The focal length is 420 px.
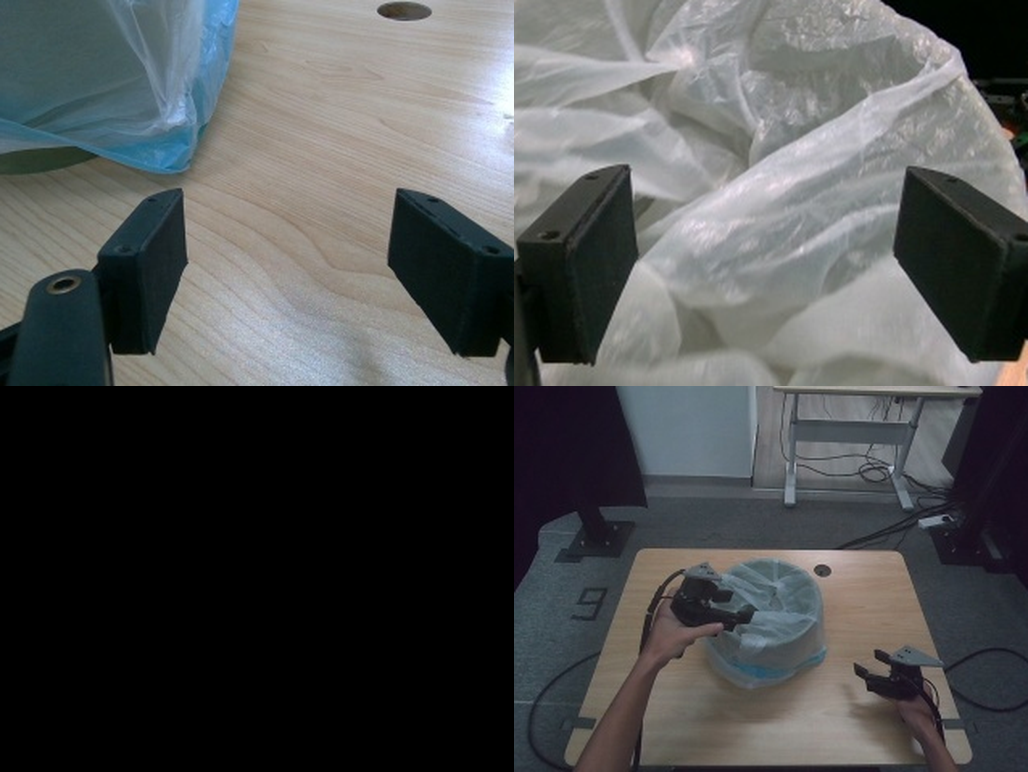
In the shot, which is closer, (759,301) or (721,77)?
(759,301)

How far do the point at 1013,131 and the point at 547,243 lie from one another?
1.203 ft

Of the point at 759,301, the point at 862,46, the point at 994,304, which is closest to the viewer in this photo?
the point at 994,304

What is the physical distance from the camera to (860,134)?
0.611 feet

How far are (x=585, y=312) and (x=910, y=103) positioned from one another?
15.9cm

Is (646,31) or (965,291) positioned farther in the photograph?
(646,31)

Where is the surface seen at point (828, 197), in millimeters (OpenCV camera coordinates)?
(24, 2, 180)

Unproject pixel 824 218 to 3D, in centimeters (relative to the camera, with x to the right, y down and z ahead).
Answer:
(2.2, 1.1, 17.8)

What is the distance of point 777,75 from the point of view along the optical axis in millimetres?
218

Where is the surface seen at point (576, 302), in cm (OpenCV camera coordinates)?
(-3.5, 2.0, 7.2)

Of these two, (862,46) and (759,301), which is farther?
(862,46)

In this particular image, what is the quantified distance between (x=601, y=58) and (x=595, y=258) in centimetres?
14.2

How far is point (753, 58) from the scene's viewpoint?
0.713ft

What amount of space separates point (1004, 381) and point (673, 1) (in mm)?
344

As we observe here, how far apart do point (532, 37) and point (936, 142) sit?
6.92 inches

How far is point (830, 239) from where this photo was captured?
17.4cm

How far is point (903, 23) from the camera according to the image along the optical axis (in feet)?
0.656

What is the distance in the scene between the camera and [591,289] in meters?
0.078

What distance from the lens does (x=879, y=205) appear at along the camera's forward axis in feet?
0.587

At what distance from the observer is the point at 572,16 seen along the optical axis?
0.179 metres

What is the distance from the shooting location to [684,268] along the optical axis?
0.560 ft

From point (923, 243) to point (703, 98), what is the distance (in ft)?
0.472

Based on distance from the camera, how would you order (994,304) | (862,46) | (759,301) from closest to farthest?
(994,304) < (759,301) < (862,46)
